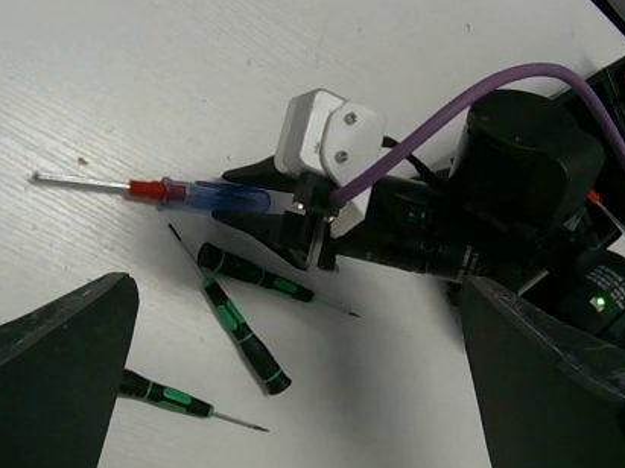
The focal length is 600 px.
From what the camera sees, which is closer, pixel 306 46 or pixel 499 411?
pixel 499 411

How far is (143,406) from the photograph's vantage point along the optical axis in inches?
15.84

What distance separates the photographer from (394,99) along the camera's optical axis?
543 millimetres

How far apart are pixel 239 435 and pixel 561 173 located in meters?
0.29

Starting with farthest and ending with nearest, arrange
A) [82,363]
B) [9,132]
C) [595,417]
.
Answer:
[9,132]
[82,363]
[595,417]

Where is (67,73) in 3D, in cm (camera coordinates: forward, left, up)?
(40.0, 16.5, 10.8)

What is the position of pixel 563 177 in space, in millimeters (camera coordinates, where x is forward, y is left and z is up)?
(287, -122, 28)

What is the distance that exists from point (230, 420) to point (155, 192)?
171 mm

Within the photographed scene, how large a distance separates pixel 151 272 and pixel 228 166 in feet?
0.33

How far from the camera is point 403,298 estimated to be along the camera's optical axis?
524mm

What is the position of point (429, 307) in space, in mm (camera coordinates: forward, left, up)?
(537, -105, -66)

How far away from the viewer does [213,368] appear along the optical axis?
42.9 centimetres

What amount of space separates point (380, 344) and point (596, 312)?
222mm

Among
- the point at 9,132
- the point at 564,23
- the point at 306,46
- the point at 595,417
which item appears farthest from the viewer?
the point at 564,23

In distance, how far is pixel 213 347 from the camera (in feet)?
1.42

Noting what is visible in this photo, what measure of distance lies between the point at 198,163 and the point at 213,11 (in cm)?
12.3

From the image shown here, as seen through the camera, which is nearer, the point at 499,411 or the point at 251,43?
the point at 499,411

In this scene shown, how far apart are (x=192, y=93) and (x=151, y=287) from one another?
147 mm

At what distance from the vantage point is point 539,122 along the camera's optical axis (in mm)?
303

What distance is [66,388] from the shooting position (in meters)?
0.11

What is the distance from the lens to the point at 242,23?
47.2cm

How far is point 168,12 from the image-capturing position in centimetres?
44.0

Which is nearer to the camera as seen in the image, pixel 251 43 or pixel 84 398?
pixel 84 398
